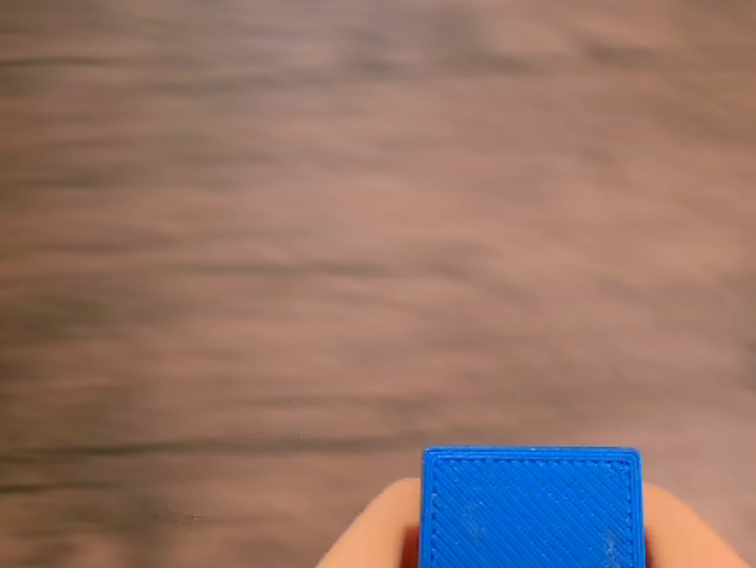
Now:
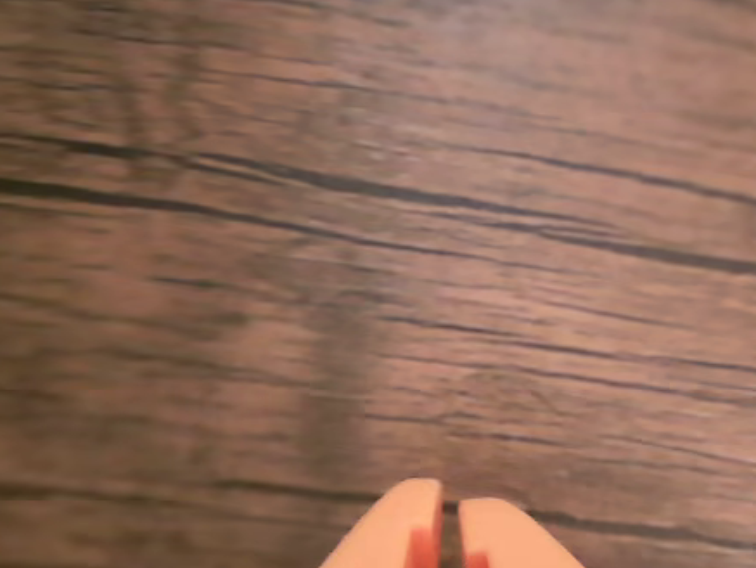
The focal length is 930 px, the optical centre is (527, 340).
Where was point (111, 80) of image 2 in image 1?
out of view
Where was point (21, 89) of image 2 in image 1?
out of view
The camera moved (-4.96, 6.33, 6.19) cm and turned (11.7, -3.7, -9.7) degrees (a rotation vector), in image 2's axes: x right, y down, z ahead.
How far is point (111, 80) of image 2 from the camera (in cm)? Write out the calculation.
Same point in image 1: out of view, so can't triangulate
Depth by eye ≈ 10.7 cm
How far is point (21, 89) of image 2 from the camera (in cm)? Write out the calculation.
Same point in image 1: out of view, so can't triangulate
Depth by eye ≈ 10.6 cm
